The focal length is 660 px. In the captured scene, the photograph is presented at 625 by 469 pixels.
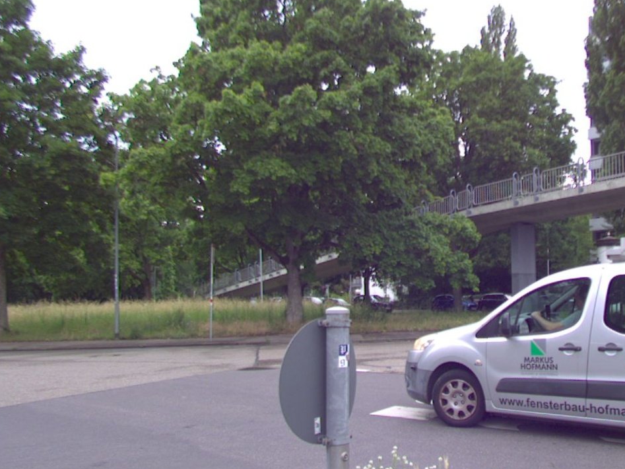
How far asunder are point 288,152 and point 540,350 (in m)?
17.7

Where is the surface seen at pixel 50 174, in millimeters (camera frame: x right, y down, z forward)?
(-8204, -1793, 22764)

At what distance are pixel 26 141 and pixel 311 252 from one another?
421 inches

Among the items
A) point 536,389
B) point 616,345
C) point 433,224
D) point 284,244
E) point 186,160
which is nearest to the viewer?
point 616,345

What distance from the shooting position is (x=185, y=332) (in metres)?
25.3

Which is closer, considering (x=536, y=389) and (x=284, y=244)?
(x=536, y=389)

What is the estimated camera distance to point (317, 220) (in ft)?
75.4

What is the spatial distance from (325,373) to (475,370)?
559 centimetres

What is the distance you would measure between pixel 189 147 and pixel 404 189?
954cm

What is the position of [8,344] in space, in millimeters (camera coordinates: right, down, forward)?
(-10700, 3873, 25188)

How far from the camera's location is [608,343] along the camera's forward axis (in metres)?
5.64

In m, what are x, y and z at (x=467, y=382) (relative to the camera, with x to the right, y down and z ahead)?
(1.60, 1.49, 6.61)

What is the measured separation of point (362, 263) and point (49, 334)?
1256cm

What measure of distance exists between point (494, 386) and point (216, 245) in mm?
19930

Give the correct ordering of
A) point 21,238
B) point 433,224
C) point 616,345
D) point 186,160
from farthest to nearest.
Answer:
point 433,224
point 21,238
point 186,160
point 616,345

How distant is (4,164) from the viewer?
23724 mm

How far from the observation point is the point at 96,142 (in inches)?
994

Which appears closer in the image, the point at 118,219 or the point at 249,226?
the point at 249,226

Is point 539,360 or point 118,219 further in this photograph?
point 118,219

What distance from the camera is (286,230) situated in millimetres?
23173

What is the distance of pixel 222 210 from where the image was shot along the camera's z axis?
2237cm

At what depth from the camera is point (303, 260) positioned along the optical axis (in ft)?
83.5

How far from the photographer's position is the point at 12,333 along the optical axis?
1044 inches
